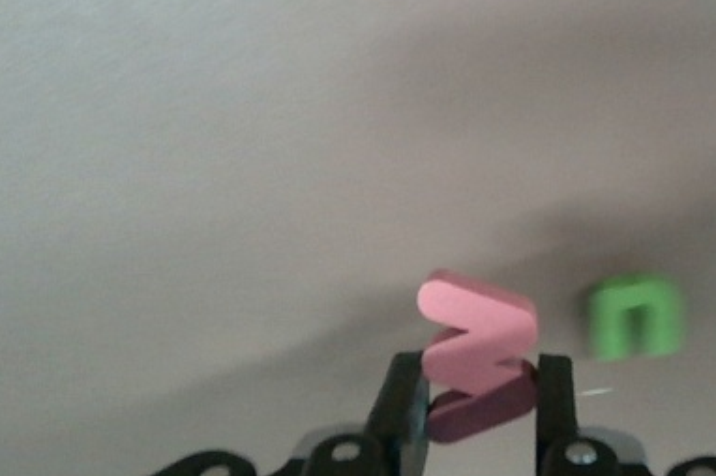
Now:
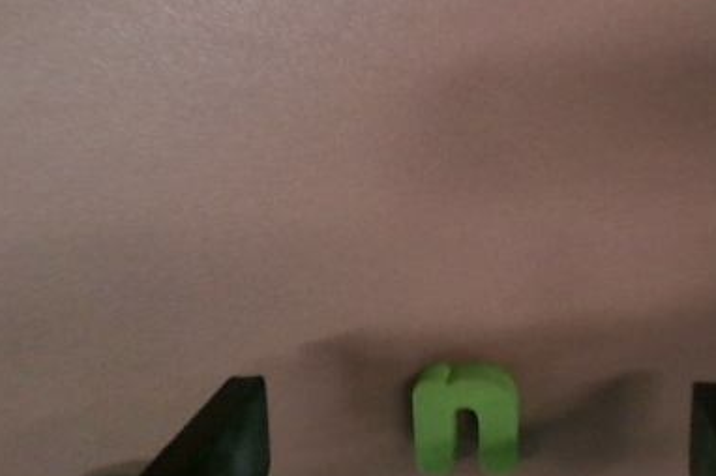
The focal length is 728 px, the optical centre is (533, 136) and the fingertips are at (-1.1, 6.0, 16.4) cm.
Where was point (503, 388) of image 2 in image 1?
[665, 287]
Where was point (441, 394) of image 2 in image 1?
[619, 296]
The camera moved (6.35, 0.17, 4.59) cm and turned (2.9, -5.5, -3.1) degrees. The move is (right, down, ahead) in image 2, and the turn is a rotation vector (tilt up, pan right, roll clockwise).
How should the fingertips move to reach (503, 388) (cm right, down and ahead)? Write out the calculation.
Same point in image 1: (665, 287)
Lens distortion: small
With the camera's turn undone = (665, 287) rotated by (-2.9, 5.5, 3.1) degrees = (731, 339)
Disparity in x = 731 − 503 = 228 px
Pixels from centre = 731 − 533 = 198 px
Depth = (focal length × move right − pixels from centre × move ahead) / disparity = (728 × 6.35 − 198 × 4.59) / 228 = (4622.8 − 908.82) / 228 = 3713.98 / 228 = 16.3 cm
Right of the camera = (x − centre x) × depth / focal length = (503 − 533) × 16.3 / 728 = -0.7 cm
Down from the camera = (y − centre y) × depth / focal length = (388 − 136) × 16.3 / 728 = 5.6 cm
Offset = (right, down, depth) − fingertips = (-0.7, 5.6, 16.3) − (-1.1, 6.0, 16.4) = (0.4, -0.4, -0.1) cm
Between the fingers? yes
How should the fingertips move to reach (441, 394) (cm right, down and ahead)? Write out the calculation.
Same point in image 1: (619, 296)
Lens distortion: small
With the camera's turn undone = (619, 296) rotated by (-2.9, 5.5, 3.1) degrees = (682, 344)
Disparity in x = 682 − 441 = 241 px
Pixels from centre = 682 − 533 = 149 px
Depth = (focal length × move right − pixels from centre × move ahead) / disparity = (728 × 6.35 − 149 × 4.59) / 241 = (4622.8 − 683.91) / 241 = 3938.89 / 241 = 16.3 cm
Right of the camera = (x − centre x) × depth / focal length = (441 − 533) × 16.3 / 728 = -2.1 cm
Down from the camera = (y − centre y) × depth / focal length = (394 − 136) × 16.3 / 728 = 5.8 cm
Offset = (right, down, depth) − fingertips = (-2.1, 5.8, 16.3) − (-1.1, 6.0, 16.4) = (-1.0, -0.2, -0.1) cm
Between the fingers? yes
